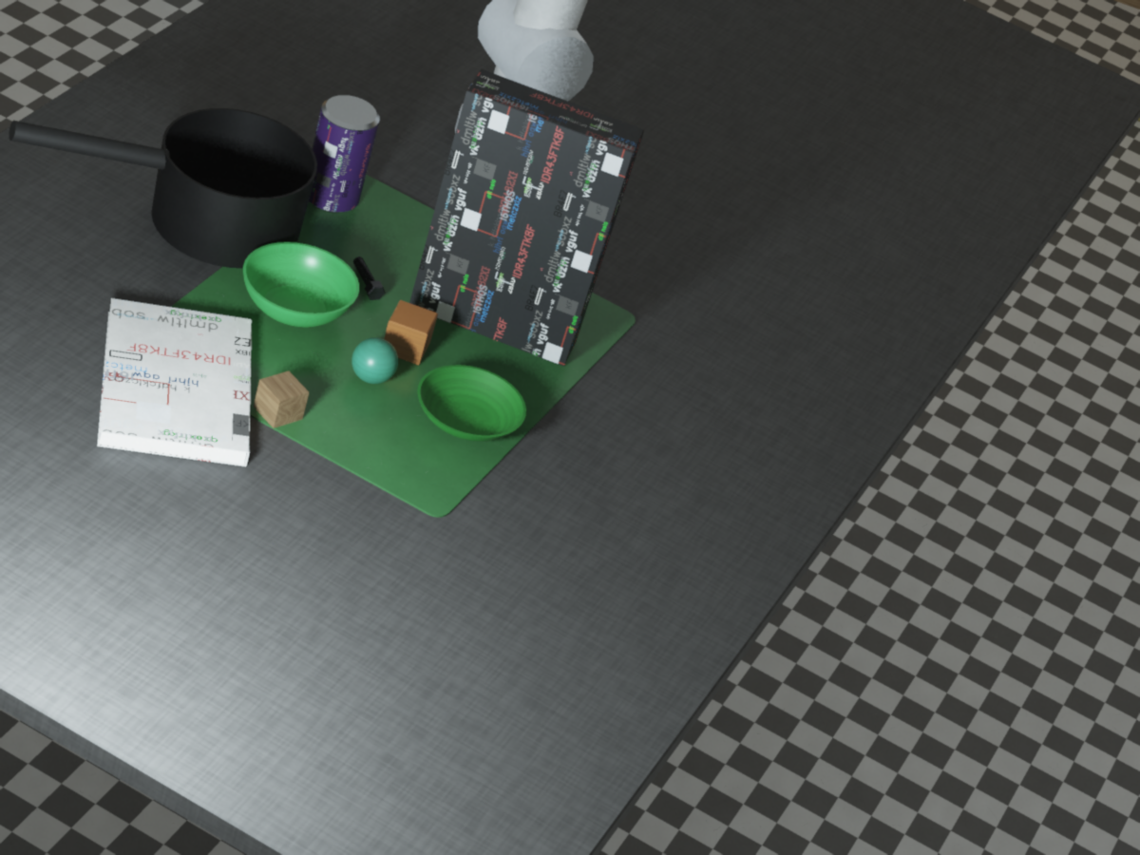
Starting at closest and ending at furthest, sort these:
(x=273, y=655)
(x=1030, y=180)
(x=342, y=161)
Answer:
(x=273, y=655) → (x=342, y=161) → (x=1030, y=180)

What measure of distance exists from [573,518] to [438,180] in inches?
23.00

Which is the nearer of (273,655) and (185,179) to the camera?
(273,655)

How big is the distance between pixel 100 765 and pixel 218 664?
0.511 ft

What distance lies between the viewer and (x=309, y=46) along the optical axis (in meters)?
3.28

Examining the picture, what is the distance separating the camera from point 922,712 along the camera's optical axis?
402.4 centimetres

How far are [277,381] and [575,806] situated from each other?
22.64 inches

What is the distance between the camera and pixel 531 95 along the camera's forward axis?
2764 millimetres

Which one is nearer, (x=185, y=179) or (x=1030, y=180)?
(x=185, y=179)

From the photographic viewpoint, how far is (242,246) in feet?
9.42

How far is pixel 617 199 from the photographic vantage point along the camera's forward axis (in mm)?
2765

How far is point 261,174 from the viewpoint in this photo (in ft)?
9.83

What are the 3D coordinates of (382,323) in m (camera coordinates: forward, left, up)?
(2.880, 0.204, 0.113)

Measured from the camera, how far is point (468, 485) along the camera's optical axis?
2708mm

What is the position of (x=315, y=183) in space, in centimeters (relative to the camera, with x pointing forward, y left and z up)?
(299.4, 28.7, 27.5)

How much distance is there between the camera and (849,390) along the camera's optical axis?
3007 millimetres

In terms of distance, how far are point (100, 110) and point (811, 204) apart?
877mm

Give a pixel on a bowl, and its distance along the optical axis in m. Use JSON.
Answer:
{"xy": [471, 403], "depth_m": 2.806}
